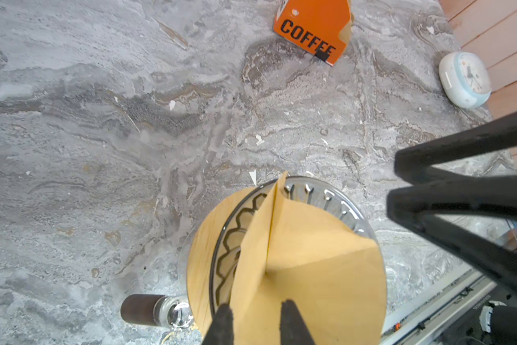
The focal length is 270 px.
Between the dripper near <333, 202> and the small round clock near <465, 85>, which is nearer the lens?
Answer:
The dripper
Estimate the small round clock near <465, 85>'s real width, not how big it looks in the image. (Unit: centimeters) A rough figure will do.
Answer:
Around 10 centimeters
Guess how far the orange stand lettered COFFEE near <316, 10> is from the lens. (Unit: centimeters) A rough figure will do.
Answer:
Around 36 centimeters
